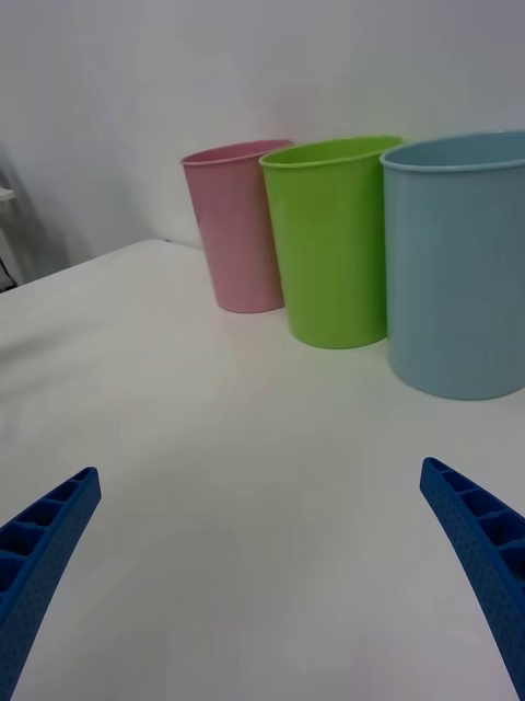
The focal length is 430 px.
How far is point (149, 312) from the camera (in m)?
0.729
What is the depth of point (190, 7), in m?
0.660
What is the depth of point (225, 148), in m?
0.667
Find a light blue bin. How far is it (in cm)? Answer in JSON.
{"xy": [454, 230], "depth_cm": 34.4}
